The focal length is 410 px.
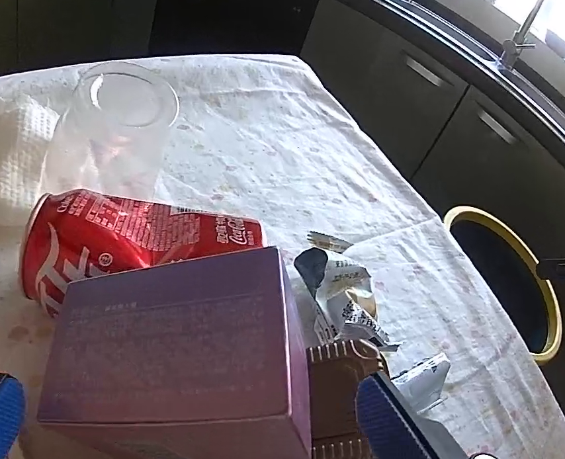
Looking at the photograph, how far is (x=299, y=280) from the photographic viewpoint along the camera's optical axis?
0.26 metres

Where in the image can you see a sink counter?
(481,54)

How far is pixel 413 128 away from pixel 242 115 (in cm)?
61.0

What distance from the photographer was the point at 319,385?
171 millimetres

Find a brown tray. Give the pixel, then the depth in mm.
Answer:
(341, 427), 158 mm

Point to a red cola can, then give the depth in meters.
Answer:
(122,242), 0.160 meters

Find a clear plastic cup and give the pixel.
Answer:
[122, 123]

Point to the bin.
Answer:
(546, 295)

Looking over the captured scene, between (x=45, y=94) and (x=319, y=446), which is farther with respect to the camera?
(x=45, y=94)

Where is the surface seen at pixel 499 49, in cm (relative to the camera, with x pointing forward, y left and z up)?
(108.2, -72.5, 57.3)

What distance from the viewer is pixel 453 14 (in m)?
1.13

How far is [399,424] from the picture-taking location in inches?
3.46

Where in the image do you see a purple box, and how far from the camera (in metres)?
(182, 354), 0.104 metres

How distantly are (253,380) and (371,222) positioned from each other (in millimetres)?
251

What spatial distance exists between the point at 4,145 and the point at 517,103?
2.714ft

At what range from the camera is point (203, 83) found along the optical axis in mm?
366

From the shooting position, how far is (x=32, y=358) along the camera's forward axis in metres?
0.16

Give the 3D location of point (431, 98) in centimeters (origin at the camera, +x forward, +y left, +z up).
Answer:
(80.8, -33.1, 27.9)

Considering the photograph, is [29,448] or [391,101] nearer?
[29,448]

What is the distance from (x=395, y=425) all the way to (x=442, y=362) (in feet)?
0.52

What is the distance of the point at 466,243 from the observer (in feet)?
1.84

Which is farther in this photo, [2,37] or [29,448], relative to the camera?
[2,37]

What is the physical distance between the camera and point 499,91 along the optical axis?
0.70 metres
